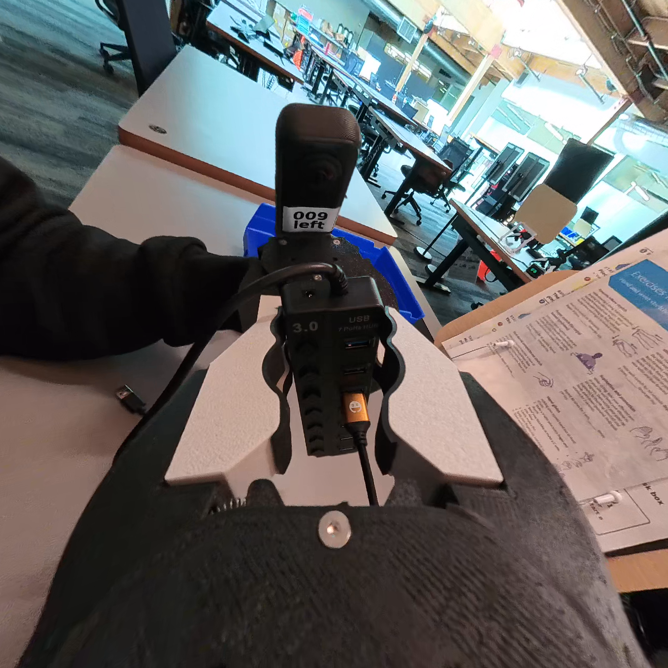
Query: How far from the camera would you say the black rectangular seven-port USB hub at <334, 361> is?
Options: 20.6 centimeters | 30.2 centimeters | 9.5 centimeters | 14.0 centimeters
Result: 14.0 centimeters
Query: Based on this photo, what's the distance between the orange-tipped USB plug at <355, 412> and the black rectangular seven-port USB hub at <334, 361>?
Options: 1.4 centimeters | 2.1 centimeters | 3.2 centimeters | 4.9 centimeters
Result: 3.2 centimeters
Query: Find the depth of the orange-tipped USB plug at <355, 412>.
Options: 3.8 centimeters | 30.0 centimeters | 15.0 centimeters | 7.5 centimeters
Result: 15.0 centimeters
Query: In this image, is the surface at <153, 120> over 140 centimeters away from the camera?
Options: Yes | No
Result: No
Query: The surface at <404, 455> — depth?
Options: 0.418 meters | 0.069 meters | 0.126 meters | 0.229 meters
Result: 0.069 meters
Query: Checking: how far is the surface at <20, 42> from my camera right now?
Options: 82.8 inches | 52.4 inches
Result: 82.8 inches
